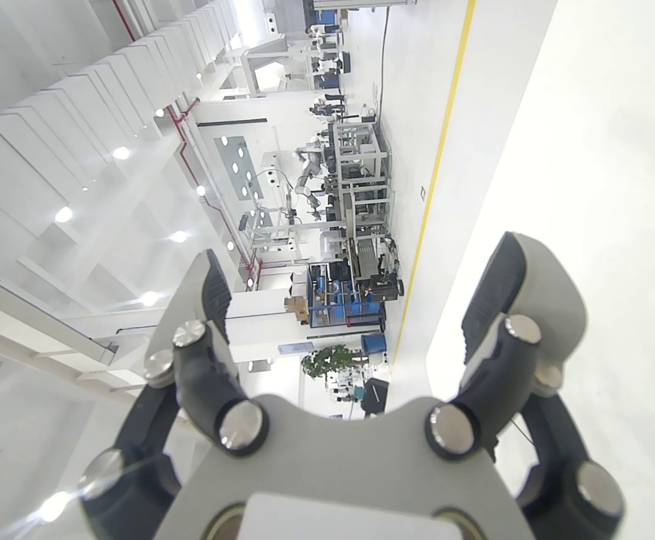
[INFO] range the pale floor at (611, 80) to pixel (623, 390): 0.8 ft.
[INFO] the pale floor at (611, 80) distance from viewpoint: 0.6 ft.
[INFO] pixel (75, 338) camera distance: 15.0 ft.
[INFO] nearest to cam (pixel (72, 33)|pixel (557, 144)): Pixel (557, 144).
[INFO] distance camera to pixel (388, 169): 13.3 ft.
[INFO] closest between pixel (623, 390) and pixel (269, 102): Pixel (623, 390).
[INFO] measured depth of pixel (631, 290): 0.7 ft.
